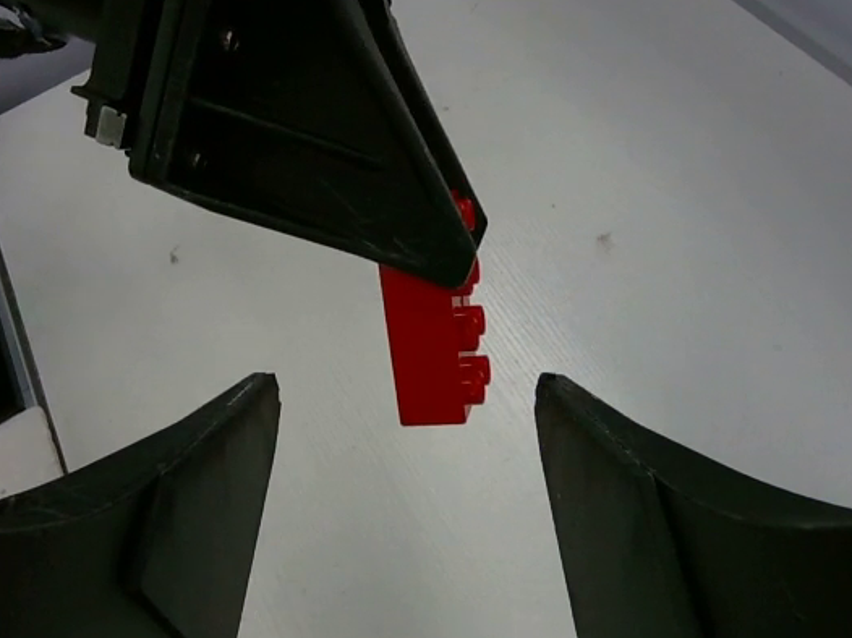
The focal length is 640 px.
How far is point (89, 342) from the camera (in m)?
0.518
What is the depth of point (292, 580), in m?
0.414
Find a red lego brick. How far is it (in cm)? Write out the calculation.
Position in the image: (436, 327)
Opposite edges: (431, 284), (448, 422)
Apparent span = sqrt((448 - 431)**2 + (422 - 284)**2) = 139 px
True span ~ 3.9 cm
Depth = focal length * true span / apparent span = 640 * 3.9 / 139 = 18.0 cm
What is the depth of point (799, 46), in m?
0.554
